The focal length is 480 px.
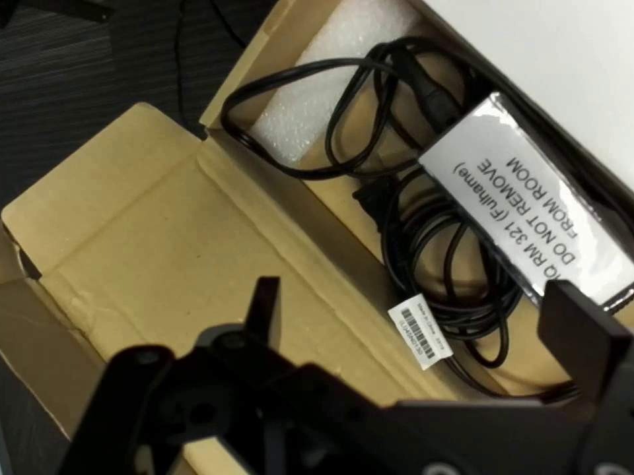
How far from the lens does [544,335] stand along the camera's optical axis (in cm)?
15.7

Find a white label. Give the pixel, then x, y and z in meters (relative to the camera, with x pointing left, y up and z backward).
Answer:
(524, 204), at (-0.091, 0.014, -0.213)

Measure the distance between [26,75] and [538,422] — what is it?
176.4cm

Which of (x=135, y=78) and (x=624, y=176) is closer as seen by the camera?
(x=624, y=176)

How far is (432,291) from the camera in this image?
0.914 ft

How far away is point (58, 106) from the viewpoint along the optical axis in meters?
1.465

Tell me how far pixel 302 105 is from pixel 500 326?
0.165 metres

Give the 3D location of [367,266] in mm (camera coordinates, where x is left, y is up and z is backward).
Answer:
(-28, -16, -267)

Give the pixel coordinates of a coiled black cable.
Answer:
[452, 316]

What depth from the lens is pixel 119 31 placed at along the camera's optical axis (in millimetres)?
1317

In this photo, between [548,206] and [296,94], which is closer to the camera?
[548,206]

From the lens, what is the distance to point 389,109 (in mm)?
261

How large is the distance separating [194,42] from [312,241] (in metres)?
1.147

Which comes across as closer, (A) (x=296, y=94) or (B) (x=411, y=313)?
(B) (x=411, y=313)

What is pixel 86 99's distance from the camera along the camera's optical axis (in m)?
1.414

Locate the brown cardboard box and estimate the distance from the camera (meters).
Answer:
(172,257), 0.269 meters

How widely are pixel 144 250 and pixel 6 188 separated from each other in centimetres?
168.1

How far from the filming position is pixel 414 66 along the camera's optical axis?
0.792 ft

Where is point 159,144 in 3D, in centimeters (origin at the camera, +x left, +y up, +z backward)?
(8.9, 5.3, -27.5)

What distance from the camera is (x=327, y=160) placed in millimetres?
286
